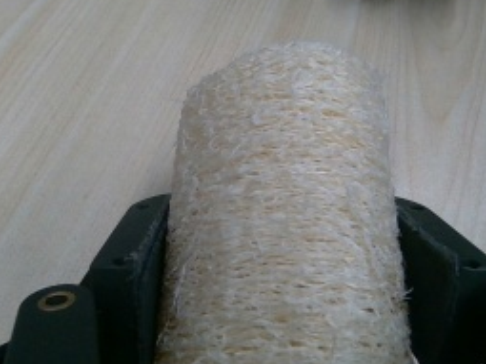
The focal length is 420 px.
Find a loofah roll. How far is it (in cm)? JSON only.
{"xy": [284, 345], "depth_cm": 5.2}
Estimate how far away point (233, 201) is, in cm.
6.4
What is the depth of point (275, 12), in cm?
17.0
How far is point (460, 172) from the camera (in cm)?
14.0
